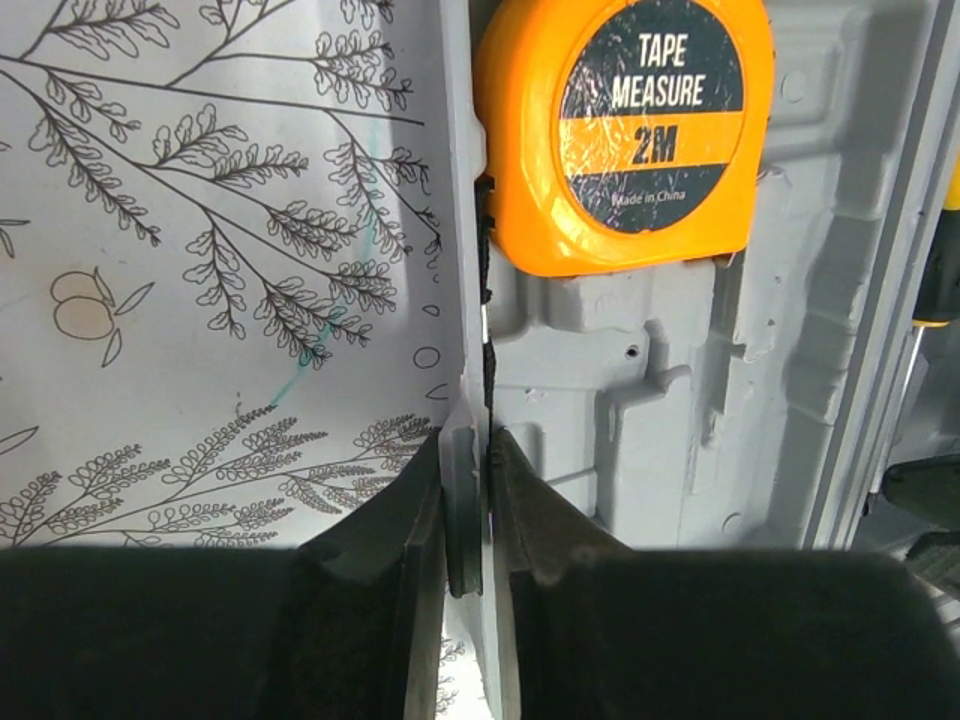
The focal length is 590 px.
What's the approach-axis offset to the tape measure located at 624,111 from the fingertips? roughly 1.9 cm
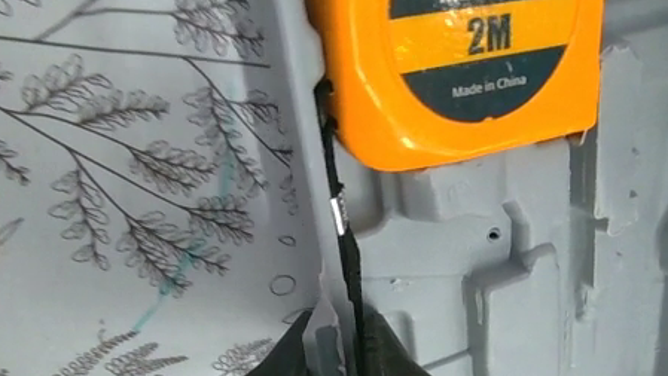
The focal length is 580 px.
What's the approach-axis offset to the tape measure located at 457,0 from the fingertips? roughly 1.7 cm
